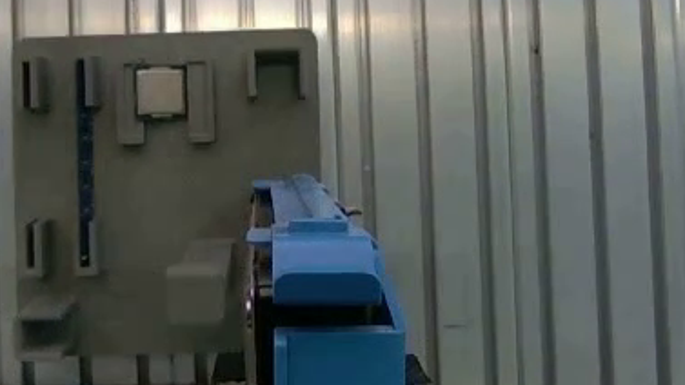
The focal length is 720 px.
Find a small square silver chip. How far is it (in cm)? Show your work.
Location: (162, 89)
Edges: (160, 68), (160, 118)
Size in the image = 118 − 68 = 50 px
Physical size ≈ 3.4 cm
Depth = focal length × physical size / size in the image = 720 × 3.4 / 50 = 49.0 cm
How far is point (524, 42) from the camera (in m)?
0.503
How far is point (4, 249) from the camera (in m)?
0.498
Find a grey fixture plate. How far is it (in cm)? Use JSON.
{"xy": [169, 193], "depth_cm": 49.1}
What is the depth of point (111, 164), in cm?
49.1
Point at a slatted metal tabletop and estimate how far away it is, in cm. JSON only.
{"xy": [595, 120], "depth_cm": 50.3}
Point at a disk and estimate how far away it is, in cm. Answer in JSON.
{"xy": [324, 384], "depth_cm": 11.3}
